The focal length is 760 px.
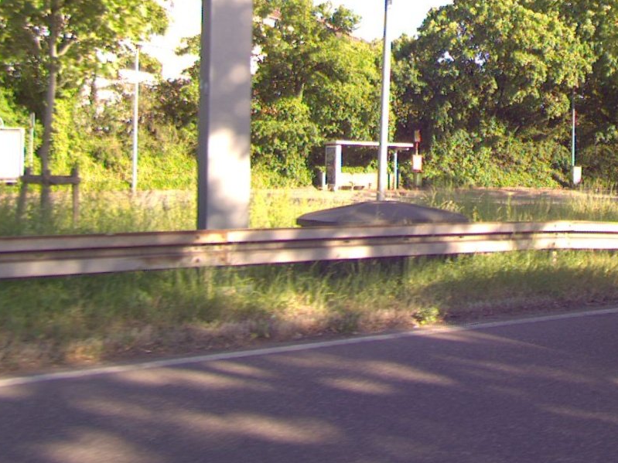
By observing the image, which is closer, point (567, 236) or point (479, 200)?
point (567, 236)

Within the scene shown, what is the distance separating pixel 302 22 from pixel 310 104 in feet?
13.7

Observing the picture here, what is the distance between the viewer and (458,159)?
41532 mm

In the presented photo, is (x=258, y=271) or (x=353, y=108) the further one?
(x=353, y=108)

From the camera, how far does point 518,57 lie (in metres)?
35.1

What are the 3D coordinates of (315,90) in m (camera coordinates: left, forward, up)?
(-0.40, 37.72, 6.75)

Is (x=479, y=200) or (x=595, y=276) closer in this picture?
(x=595, y=276)

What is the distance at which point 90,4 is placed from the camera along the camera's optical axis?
9399 mm

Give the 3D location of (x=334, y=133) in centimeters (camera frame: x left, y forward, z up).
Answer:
(-146, 4199, 522)

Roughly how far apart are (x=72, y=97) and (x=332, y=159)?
12.1 m

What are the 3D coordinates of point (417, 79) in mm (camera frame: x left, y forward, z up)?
(-5508, 37987, 7423)

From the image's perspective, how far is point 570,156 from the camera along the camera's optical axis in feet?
144

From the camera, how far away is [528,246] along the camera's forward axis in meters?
8.15

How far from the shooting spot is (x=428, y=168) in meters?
40.8

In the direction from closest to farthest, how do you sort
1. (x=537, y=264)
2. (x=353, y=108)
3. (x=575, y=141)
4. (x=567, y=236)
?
(x=537, y=264), (x=567, y=236), (x=353, y=108), (x=575, y=141)

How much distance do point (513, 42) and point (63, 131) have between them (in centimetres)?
2091

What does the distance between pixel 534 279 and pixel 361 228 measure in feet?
6.07

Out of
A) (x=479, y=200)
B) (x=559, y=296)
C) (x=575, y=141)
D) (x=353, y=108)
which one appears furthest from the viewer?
(x=575, y=141)

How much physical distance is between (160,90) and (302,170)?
25.7ft

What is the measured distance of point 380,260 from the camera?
796 cm

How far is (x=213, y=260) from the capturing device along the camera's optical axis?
6845 mm

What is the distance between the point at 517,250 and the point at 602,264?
3.25 feet

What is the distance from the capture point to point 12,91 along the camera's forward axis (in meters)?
34.7
